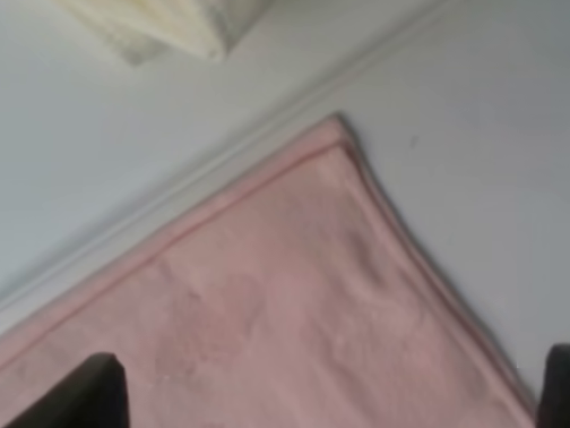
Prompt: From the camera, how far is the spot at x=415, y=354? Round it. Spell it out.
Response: Twenty-seven centimetres.

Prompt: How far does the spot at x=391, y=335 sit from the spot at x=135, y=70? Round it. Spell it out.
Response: Fourteen centimetres.

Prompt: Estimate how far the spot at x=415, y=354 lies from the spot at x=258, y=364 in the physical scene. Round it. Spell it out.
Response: Six centimetres.

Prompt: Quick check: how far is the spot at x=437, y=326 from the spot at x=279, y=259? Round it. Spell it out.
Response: Seven centimetres.

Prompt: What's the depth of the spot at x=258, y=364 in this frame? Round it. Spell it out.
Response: Twenty-six centimetres.

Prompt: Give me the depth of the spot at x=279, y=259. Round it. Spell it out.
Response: Twenty-six centimetres.

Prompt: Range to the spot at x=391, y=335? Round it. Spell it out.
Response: Twenty-seven centimetres.

